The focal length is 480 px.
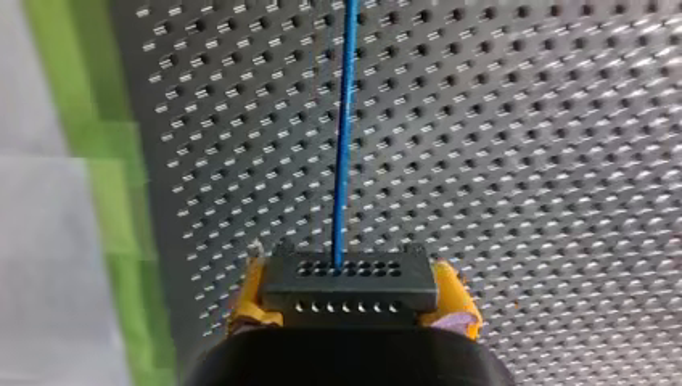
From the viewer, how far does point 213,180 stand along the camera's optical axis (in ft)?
1.157

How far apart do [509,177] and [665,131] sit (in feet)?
0.356

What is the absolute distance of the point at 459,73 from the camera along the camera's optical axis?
0.317 meters

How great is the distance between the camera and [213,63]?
0.312m

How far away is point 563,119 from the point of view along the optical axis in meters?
0.333

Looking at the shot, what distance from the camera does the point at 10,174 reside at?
0.351m

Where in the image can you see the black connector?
[349,282]

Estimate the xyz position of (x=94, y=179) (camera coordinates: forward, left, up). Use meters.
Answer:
(0.351, 0.180, 0.020)

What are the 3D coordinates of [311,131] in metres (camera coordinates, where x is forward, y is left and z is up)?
(0.339, 0.022, 0.053)

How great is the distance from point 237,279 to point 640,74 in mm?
327

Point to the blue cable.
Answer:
[345, 121]

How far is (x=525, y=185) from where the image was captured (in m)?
0.362

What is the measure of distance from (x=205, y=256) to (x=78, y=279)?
0.110m

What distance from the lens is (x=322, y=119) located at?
1.095 feet

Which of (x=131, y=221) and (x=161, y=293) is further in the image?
(x=161, y=293)

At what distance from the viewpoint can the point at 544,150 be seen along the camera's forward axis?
34.6cm

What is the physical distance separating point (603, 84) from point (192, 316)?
1.183ft

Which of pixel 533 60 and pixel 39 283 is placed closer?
pixel 533 60

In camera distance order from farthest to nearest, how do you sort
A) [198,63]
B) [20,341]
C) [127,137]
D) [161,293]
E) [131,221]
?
[20,341] → [161,293] → [131,221] → [127,137] → [198,63]
